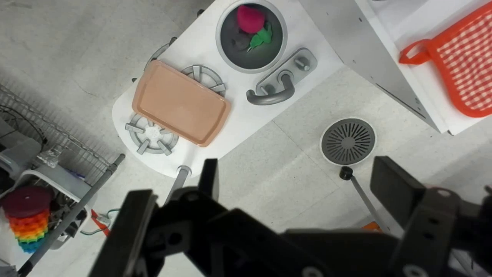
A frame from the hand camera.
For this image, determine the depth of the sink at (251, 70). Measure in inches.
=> 26.3 in
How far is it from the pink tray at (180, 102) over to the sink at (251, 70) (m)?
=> 0.188 m
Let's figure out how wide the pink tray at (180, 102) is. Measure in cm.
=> 14.8 cm
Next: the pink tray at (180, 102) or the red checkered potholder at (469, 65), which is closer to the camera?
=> the red checkered potholder
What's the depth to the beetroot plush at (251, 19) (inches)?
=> 24.4 in
